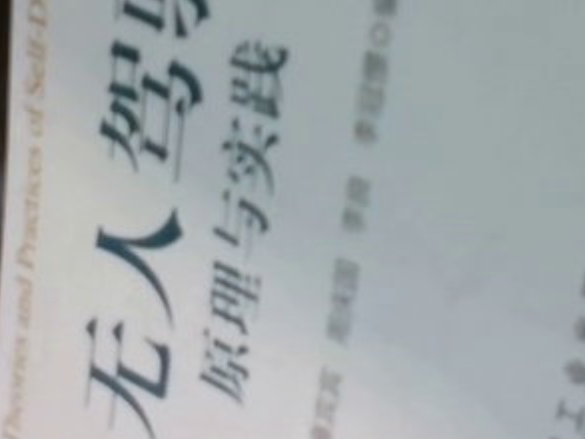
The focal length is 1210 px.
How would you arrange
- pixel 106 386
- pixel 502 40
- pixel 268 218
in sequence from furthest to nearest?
pixel 106 386 → pixel 268 218 → pixel 502 40

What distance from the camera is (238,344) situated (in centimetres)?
13.9

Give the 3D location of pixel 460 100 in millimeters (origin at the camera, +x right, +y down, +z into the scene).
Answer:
(16, -11, 115)

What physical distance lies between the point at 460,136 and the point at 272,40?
0.077 feet

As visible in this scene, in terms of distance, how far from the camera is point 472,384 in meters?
0.122

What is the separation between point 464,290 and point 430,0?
0.094ft

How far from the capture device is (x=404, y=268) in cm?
12.3

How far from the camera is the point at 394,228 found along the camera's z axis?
12.3 cm

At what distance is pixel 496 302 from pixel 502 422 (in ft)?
0.041

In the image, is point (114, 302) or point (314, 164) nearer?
point (314, 164)

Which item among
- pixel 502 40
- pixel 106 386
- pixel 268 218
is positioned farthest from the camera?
pixel 106 386

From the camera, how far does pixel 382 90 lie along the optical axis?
119 millimetres

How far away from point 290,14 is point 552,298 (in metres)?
0.039

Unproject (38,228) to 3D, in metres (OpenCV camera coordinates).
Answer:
(-0.032, 0.001, 0.157)

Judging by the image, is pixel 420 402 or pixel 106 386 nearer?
pixel 420 402

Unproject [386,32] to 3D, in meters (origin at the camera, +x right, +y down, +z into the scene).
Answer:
(0.009, -0.018, 0.117)

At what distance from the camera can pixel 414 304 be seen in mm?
123

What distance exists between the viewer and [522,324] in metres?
0.117

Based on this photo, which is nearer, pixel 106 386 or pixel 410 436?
pixel 410 436

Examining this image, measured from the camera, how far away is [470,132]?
115mm

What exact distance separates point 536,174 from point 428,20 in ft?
0.059

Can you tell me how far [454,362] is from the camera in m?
0.122

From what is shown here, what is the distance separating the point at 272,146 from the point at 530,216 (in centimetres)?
3.0
